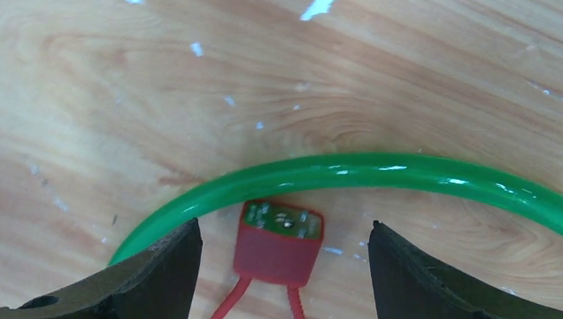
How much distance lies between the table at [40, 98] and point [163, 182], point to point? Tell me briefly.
~59 mm
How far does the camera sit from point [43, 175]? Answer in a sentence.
Point [43, 175] sits about 179 mm away.
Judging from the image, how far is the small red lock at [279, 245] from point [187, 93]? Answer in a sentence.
I'd say 69 mm.
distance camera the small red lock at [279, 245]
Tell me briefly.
Depth: 152 mm.
